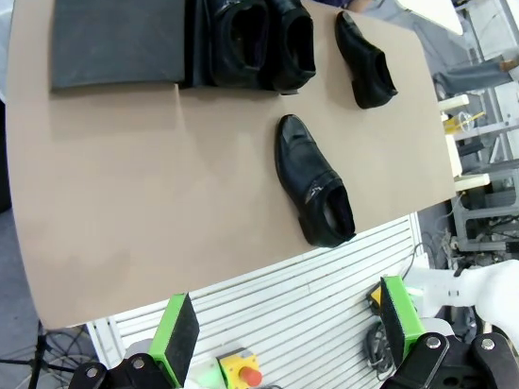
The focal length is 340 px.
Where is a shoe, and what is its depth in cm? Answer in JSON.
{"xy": [309, 180], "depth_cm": 63.2}
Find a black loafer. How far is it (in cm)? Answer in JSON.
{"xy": [291, 56], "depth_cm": 51.7}
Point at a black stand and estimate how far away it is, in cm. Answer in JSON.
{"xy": [39, 364], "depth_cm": 70.1}
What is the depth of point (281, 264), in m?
0.82
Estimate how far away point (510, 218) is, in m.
2.52
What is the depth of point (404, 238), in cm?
109.9
